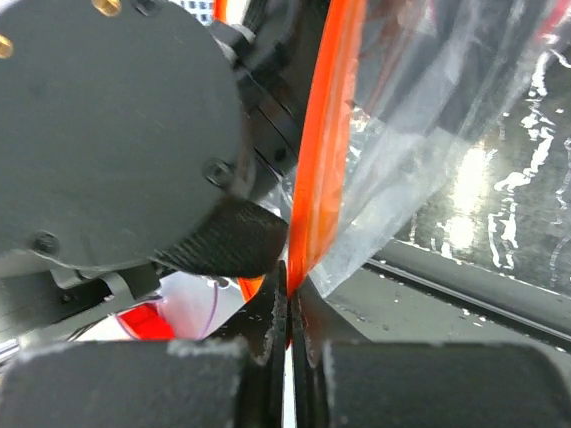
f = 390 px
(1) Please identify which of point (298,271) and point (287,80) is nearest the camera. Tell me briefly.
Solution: Pretty sure it's point (298,271).
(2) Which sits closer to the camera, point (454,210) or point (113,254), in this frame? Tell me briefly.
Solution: Should be point (113,254).
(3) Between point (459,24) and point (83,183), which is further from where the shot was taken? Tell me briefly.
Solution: That would be point (459,24).
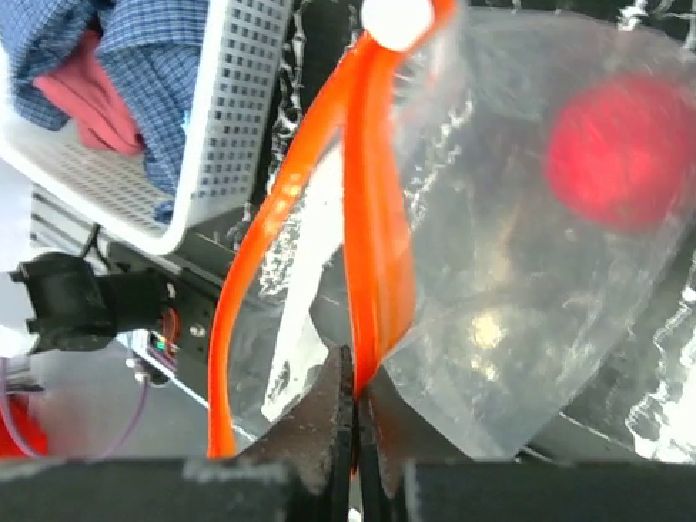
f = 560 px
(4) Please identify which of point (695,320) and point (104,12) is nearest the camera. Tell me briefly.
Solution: Pretty sure it's point (695,320).
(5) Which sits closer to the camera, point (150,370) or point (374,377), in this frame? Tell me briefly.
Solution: Should be point (374,377).
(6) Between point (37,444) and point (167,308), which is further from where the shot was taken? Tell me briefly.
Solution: That would be point (37,444).
